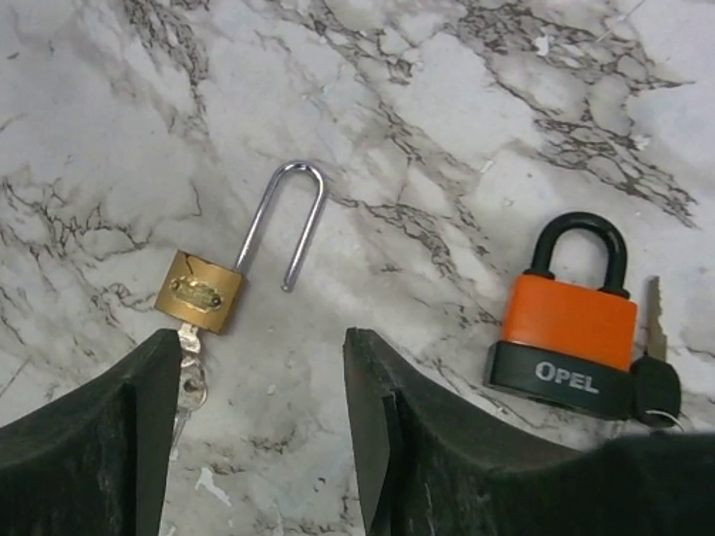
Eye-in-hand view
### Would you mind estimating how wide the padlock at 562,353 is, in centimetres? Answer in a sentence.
To grasp the padlock at 562,353, the gripper must open about 4.2 centimetres.

